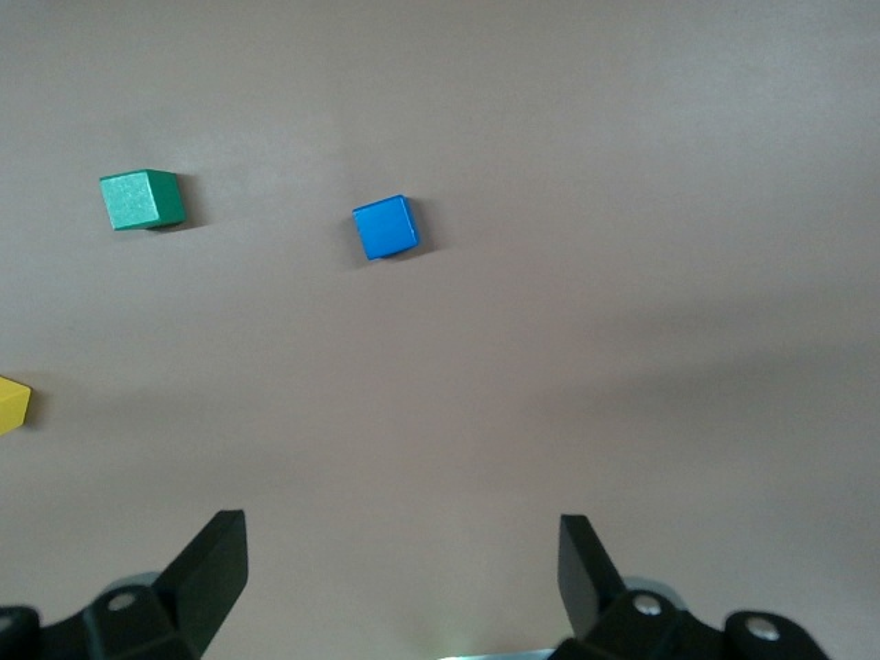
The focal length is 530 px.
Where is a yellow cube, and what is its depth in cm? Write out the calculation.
Position in the image: (14, 395)
Edges: (15, 382), (15, 426)
Apparent size = 426 - 382 = 44 px
Real size: about 4.8 cm
Depth = focal length * real size / apparent size = 530 * 4.8 / 44 = 57.8 cm
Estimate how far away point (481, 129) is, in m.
0.523
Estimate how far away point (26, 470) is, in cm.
61.6
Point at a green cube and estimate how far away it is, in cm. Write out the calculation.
Position in the image: (142, 198)
Edges: (138, 170), (147, 227)
Apparent size = sqrt((147 - 138)^2 + (227 - 170)^2) = 58 px
Real size: about 5.2 cm
Depth = focal length * real size / apparent size = 530 * 5.2 / 58 = 47.5 cm
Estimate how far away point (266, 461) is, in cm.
60.3
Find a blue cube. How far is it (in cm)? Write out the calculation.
Position in the image: (387, 226)
Edges: (378, 201), (395, 253)
Apparent size = sqrt((395 - 378)^2 + (253 - 201)^2) = 55 px
Real size: about 5.0 cm
Depth = focal length * real size / apparent size = 530 * 5.0 / 55 = 48.2 cm
